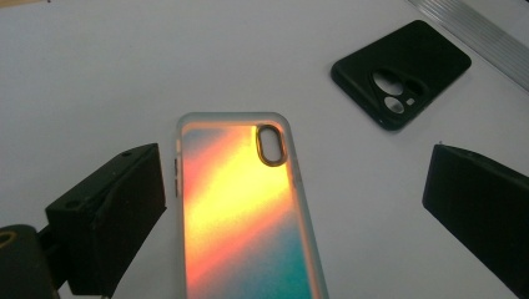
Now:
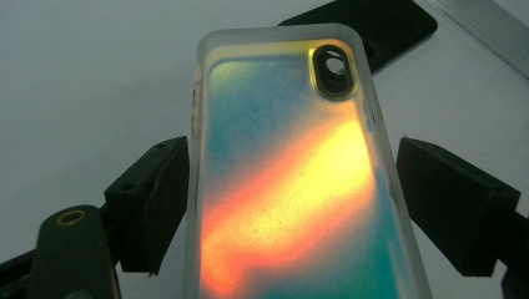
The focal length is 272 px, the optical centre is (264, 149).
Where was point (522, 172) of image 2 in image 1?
out of view
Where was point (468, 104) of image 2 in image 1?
[509, 137]
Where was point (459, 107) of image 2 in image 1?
[502, 141]
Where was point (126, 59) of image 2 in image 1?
[200, 99]
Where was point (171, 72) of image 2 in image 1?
[243, 112]
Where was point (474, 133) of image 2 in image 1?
[519, 166]
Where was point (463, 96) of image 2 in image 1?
[503, 130]
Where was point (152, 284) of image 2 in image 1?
out of view
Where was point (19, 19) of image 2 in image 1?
[99, 61]
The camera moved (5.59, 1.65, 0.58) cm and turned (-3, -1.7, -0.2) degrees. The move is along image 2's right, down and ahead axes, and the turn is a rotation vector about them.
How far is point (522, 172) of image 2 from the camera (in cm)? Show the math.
Same point in image 1: out of view, so can't triangulate
Depth ≈ 21.5 cm
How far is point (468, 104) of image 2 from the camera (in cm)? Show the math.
Same point in image 1: (509, 137)
Lens distortion: small
With the camera's turn undone = (509, 137) rotated by (3, 1.7, 0.2) degrees = (525, 123)
Parallax in x = 525 - 468 = 57 px
Pixels from centre = 525 - 264 = 261 px
Depth = (focal length · move right - pixels from centre · move ahead) / parallax = (272 · 5.59 - 261 · 0.58) / 57 = (1520.48 - 151.38) / 57 = 1369.1 / 57 = 24.0 cm
